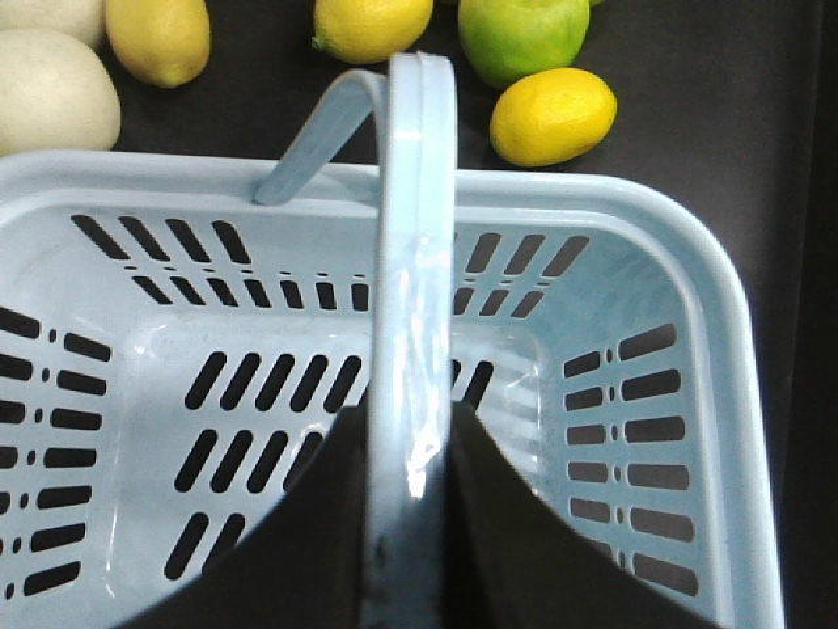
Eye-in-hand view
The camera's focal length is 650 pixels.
Operator: If the image centre were the origin and the x-axis pointed right, would the lemon's x value be positive or negative?
Robot: Positive.
Operator: Counting pixel columns from the left edge, does the lemon come after the middle column?
Robot: Yes.
